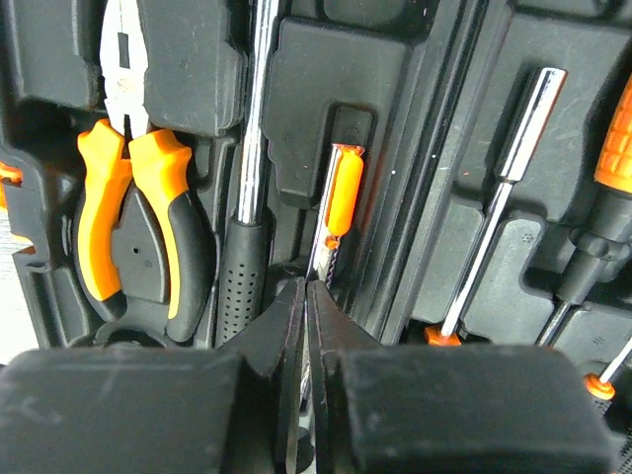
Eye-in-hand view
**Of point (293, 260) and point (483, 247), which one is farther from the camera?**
Point (293, 260), I'd say.

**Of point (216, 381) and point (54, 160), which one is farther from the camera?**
Point (54, 160), I'd say.

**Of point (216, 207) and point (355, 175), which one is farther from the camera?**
Point (216, 207), I'd say.

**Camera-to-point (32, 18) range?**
Looks like 12.2 cm.

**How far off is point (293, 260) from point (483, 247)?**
approx 7.5 cm

